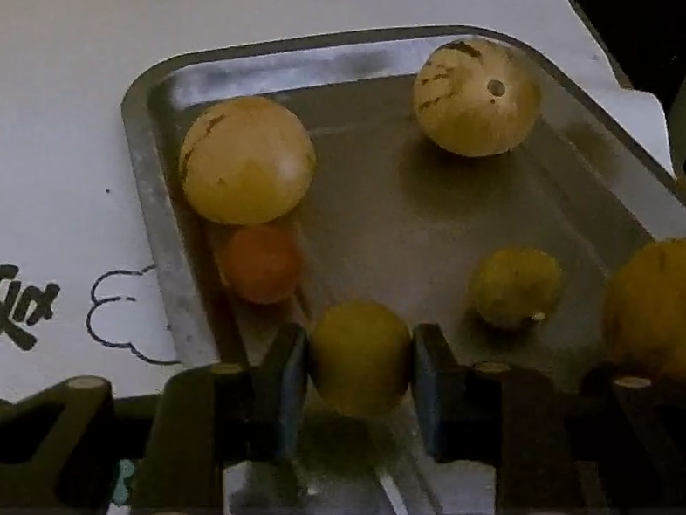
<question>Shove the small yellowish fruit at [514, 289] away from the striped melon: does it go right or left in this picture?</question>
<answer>right</answer>
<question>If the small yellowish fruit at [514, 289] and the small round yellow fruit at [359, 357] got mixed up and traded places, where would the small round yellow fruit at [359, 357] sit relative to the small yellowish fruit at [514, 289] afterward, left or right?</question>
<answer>right</answer>
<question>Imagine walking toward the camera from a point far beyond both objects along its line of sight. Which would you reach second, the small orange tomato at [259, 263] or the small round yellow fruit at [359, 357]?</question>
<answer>the small round yellow fruit</answer>
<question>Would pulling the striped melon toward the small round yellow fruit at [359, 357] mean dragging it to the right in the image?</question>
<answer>yes</answer>
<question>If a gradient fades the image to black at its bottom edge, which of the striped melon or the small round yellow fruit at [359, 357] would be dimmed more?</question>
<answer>the small round yellow fruit</answer>
